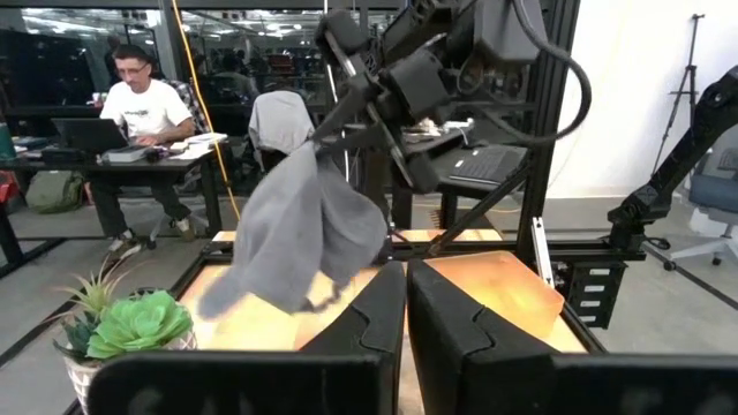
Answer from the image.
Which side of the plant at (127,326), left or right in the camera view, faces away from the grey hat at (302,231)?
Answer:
left
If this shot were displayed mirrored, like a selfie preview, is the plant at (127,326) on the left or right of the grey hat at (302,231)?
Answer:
right
